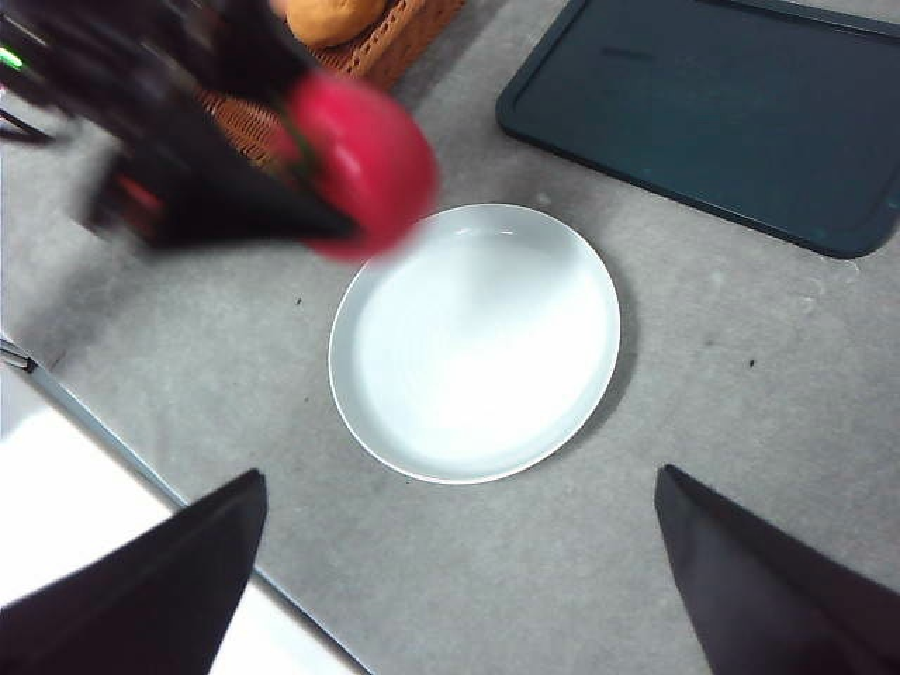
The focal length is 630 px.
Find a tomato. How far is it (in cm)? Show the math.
Location: (376, 169)
Edge pixels: (326, 74), (386, 248)
Span in the image = √((386 − 326)² + (248 − 74)²) = 184 px
Physical span ≈ 7.3 cm
Distance = focal length × physical span / span in the image = 630 × 7.3 / 184 = 25.0 cm
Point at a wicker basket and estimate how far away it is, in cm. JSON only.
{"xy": [386, 49], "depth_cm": 47.1}
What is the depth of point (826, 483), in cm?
32.0
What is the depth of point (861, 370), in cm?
33.5
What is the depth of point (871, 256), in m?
0.356
